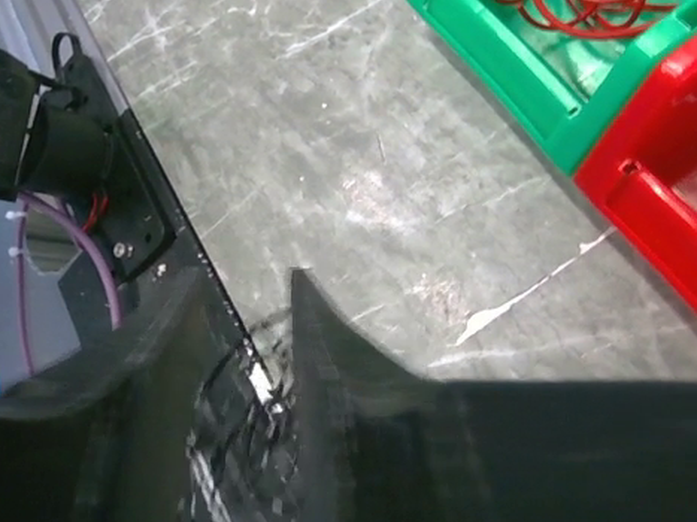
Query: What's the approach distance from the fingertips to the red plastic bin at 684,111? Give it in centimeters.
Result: about 6.7 cm
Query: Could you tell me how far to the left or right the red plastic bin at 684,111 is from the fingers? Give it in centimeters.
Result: 14.2 cm to the right
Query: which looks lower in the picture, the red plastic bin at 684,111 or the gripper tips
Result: the gripper tips
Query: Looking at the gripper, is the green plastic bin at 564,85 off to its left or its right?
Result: right
